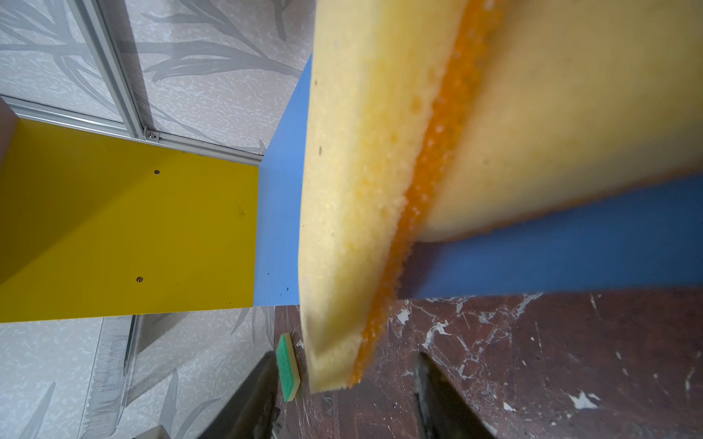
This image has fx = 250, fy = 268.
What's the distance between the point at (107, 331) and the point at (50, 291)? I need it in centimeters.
47.2 centimeters
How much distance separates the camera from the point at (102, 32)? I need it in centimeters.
37.2 centimeters
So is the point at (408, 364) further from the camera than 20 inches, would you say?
No
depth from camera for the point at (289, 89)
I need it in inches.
21.2 inches
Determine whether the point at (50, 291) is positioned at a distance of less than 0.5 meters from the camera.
Yes
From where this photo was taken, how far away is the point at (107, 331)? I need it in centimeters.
59.2 centimeters
